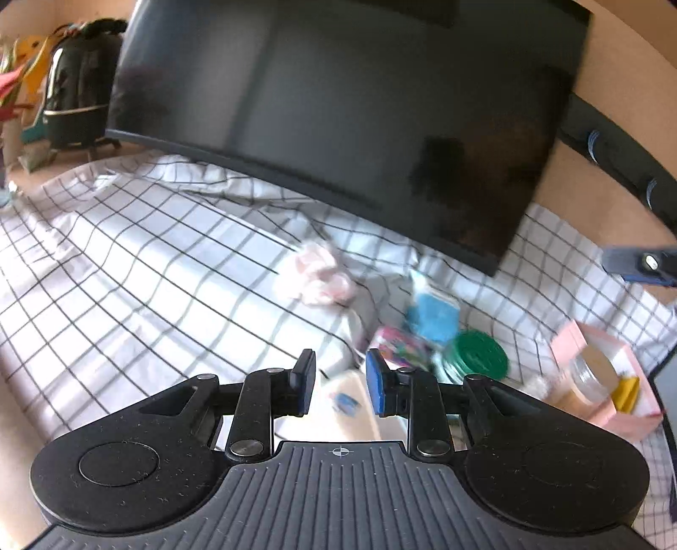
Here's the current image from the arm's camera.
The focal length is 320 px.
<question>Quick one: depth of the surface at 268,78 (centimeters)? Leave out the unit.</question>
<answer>33.8</answer>
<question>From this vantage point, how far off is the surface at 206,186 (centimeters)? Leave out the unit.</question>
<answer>44.4</answer>
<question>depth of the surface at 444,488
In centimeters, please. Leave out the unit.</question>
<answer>4.8</answer>
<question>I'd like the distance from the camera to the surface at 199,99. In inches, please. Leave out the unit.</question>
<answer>14.6</answer>
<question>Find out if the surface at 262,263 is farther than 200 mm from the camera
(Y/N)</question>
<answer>Y</answer>
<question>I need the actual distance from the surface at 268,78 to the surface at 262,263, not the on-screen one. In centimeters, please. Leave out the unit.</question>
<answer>24.1</answer>
